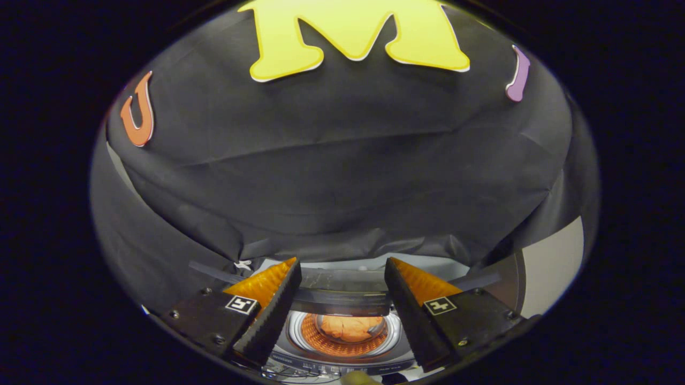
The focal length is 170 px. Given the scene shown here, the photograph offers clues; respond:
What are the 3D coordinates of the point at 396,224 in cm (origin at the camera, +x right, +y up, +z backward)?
(22.2, -15.4, -74.3)

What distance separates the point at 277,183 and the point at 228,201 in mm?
244

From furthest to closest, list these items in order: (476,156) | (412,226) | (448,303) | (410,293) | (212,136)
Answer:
(412,226)
(476,156)
(212,136)
(410,293)
(448,303)

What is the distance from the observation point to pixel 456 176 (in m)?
0.453

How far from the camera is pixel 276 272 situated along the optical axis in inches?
4.52

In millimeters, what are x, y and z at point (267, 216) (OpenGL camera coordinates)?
(-304, -98, -601)

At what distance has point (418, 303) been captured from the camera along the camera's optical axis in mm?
74

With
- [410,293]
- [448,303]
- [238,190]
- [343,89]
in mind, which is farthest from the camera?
[238,190]

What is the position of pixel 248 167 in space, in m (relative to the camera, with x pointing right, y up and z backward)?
(-0.246, 0.078, -0.375)

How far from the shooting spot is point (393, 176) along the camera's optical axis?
43.6 cm

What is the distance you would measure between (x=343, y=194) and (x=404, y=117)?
0.955 feet

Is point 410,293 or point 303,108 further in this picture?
point 303,108

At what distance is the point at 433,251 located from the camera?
2.954ft

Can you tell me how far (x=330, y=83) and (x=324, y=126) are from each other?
0.102m

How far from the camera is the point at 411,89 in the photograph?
234 mm

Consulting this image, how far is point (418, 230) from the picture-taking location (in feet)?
2.643

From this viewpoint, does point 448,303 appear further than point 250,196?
No

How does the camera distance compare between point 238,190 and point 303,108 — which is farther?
point 238,190

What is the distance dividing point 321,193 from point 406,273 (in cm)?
39.4

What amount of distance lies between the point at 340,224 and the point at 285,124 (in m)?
0.533

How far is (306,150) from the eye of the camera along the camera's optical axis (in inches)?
13.73

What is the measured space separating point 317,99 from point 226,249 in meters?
1.039

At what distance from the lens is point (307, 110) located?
0.269 meters
